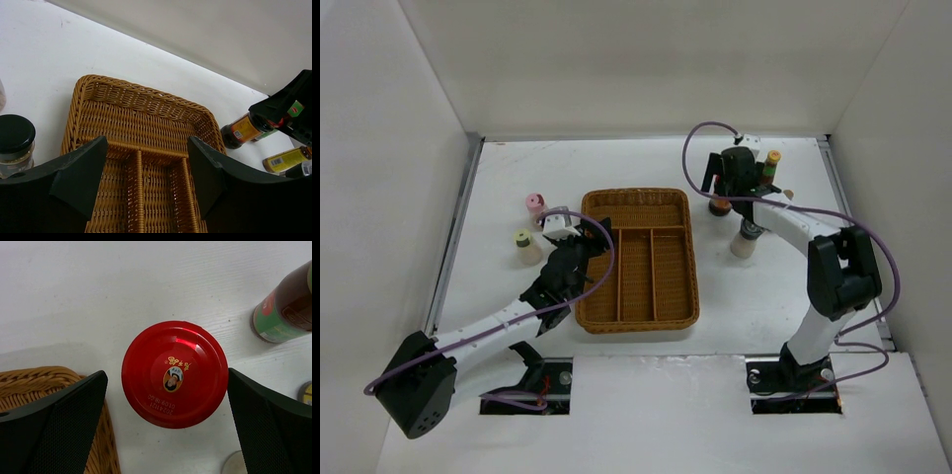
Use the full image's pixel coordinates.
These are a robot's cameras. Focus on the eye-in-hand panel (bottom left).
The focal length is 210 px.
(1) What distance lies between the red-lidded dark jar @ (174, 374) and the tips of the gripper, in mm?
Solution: 23
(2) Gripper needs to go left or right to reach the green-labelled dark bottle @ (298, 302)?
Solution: right
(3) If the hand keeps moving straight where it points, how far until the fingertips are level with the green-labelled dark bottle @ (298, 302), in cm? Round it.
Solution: 4
